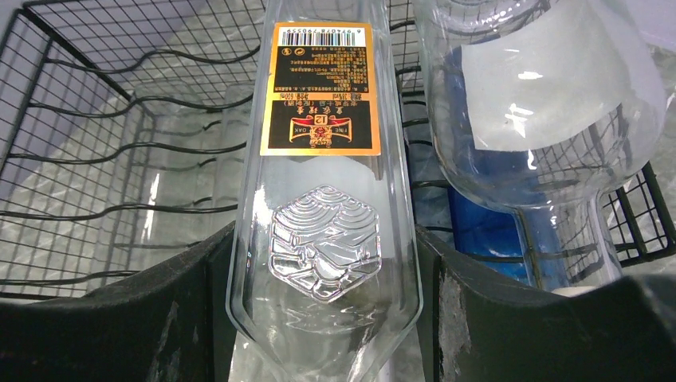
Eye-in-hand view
From this photo, how wide is the black-and-gold label, in cm?
Answer:
roughly 4.4 centimeters
